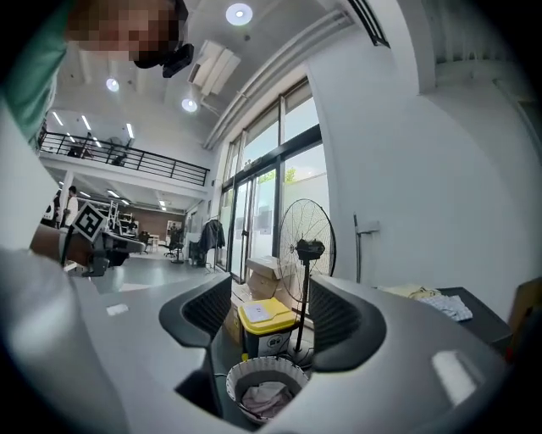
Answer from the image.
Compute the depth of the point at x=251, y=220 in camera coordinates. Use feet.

From where the picture was taken, the point at x=251, y=220 is about 8.5 feet away.

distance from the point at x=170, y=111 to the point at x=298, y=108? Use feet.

The direct distance between the point at x=170, y=111 and the point at x=298, y=108 works out to 16.3 feet.

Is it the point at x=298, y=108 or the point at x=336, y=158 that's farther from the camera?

Between the point at x=298, y=108 and the point at x=336, y=158, the object deeper in the scene is the point at x=298, y=108.

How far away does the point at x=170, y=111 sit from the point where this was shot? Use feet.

Looking through the camera, the point at x=170, y=111 is about 11.3 feet away.

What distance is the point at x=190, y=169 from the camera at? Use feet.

The point at x=190, y=169 lies at roughly 13.8 feet from the camera.

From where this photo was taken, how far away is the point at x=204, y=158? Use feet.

The point at x=204, y=158 has a depth from the camera of 15.0 feet.

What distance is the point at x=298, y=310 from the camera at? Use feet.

From the lens, the point at x=298, y=310 is about 4.8 feet away.

